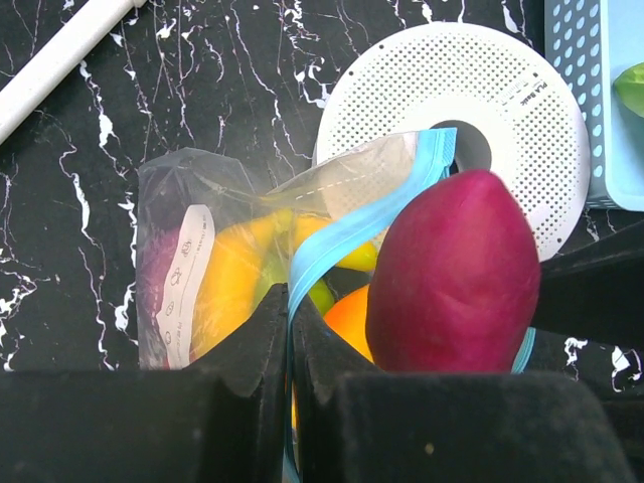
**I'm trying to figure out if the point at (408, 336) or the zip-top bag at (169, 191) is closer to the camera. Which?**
the point at (408, 336)

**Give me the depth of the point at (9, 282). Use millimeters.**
~348 millimeters

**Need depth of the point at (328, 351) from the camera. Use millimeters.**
~89 millimeters

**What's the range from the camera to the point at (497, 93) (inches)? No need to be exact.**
~13 inches

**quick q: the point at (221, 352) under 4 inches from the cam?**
yes

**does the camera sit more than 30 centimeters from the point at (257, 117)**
yes

